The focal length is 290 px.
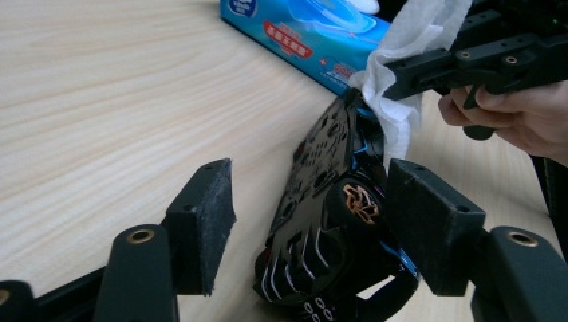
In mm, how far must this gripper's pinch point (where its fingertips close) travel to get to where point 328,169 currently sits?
16

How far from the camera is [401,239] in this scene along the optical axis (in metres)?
0.086

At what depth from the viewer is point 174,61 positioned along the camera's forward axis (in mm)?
240

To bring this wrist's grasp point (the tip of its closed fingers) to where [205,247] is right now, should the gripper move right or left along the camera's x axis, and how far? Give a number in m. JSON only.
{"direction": "left", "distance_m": 0.029}

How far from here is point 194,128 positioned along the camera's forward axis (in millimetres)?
197

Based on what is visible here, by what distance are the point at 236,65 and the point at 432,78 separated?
0.577 feet

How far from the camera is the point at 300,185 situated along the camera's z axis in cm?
16.1

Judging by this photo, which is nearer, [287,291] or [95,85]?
[287,291]

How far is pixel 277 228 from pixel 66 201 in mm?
99

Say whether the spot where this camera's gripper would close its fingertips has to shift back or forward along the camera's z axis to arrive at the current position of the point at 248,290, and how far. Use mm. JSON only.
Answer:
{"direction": "forward", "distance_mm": 24}

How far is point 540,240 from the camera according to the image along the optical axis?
0.061m

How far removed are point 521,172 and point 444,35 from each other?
30.9cm

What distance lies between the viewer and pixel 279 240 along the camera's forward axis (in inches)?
4.93

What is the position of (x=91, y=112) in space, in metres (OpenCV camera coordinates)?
(-0.115, -0.029, 0.172)

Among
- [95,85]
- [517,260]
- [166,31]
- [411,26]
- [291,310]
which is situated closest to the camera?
[517,260]

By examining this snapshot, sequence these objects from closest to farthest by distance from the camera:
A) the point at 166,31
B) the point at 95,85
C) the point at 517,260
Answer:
the point at 517,260, the point at 95,85, the point at 166,31

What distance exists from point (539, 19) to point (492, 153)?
251 millimetres

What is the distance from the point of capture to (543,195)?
34.6 centimetres

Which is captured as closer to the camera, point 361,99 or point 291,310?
point 291,310

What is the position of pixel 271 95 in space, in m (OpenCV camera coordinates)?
(-0.011, -0.058, 0.260)

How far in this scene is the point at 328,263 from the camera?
8.8 centimetres

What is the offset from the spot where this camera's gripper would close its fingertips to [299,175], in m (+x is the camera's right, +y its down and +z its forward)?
(0.000, 0.001, 0.064)

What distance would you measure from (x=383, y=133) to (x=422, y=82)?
1.49 inches

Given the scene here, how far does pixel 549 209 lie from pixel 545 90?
0.233 metres

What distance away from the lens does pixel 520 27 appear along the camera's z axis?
6.71 inches

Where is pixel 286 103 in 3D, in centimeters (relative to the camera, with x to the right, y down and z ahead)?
(0.2, -5.1, 26.2)
